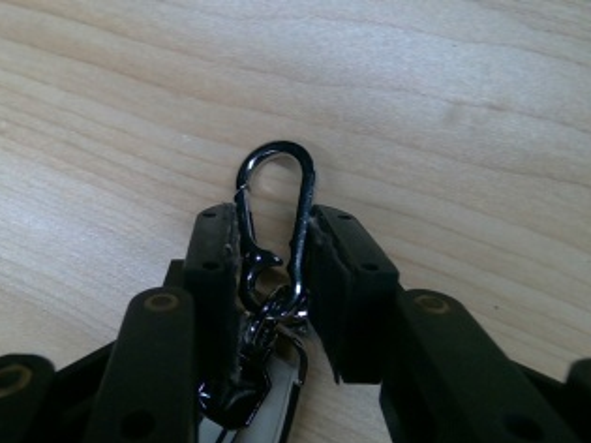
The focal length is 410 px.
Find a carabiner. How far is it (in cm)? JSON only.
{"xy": [261, 258], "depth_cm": 9.7}
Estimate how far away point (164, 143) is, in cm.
11.3
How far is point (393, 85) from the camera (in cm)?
10.8
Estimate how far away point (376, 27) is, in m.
0.107
